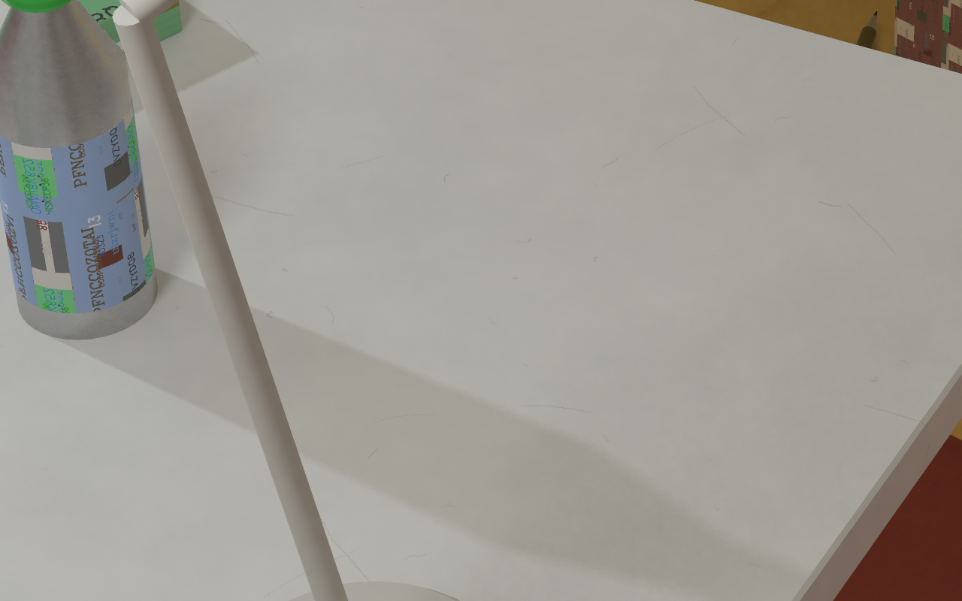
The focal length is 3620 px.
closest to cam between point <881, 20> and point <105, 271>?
Point <105, 271>.
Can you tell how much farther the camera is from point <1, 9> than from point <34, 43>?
Approximately 0.24 m.
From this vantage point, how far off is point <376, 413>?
Approximately 1.52 m.
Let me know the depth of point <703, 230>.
Approximately 1.61 m.
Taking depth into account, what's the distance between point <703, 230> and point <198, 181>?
Approximately 0.46 m.
